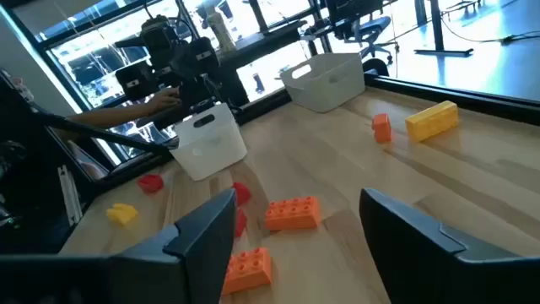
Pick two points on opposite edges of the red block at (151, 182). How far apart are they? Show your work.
Actual span ≈ 4.5 cm
Opposite edges: (141, 188), (160, 178)
Apparent span = √((160 - 141)² + (188 - 178)²) = 21 px
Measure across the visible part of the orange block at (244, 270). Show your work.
Actual span ≈ 3.6 cm
Opposite edges: (240, 253), (249, 288)
Apparent span = √((249 - 240)² + (288 - 253)²) = 36 px
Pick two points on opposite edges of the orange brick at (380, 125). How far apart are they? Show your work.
Actual span ≈ 4.3 cm
Opposite edges: (378, 114), (385, 141)
Apparent span = √((385 - 378)² + (141 - 114)²) = 28 px
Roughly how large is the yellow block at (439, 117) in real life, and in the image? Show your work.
Actual span ≈ 6.8 cm
Opposite edges: (408, 131), (457, 110)
Apparent span = √((457 - 408)² + (131 - 110)²) = 53 px
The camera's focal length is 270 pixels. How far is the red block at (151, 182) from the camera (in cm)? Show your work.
Depth = focal length × actual span / apparent span = 270 × 4.5 / 21 = 57.9 cm
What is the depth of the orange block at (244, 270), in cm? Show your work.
Depth = focal length × actual span / apparent span = 270 × 3.6 / 36 = 27.0 cm
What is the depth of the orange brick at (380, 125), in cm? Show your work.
Depth = focal length × actual span / apparent span = 270 × 4.3 / 28 = 41.5 cm
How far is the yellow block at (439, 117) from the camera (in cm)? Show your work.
Depth = focal length × actual span / apparent span = 270 × 6.8 / 53 = 34.6 cm
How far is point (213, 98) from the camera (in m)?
0.70
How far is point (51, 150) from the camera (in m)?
0.64
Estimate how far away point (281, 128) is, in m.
0.61
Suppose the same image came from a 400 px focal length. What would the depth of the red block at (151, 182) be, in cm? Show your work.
Depth = focal length × actual span / apparent span = 400 × 4.5 / 21 = 85.7 cm
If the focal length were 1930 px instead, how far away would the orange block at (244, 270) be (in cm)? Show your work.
Depth = focal length × actual span / apparent span = 1930 × 3.6 / 36 = 193.0 cm
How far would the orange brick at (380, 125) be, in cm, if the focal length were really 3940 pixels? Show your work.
Depth = focal length × actual span / apparent span = 3940 × 4.3 / 28 = 605.1 cm
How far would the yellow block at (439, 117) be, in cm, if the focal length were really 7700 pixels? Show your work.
Depth = focal length × actual span / apparent span = 7700 × 6.8 / 53 = 987.9 cm
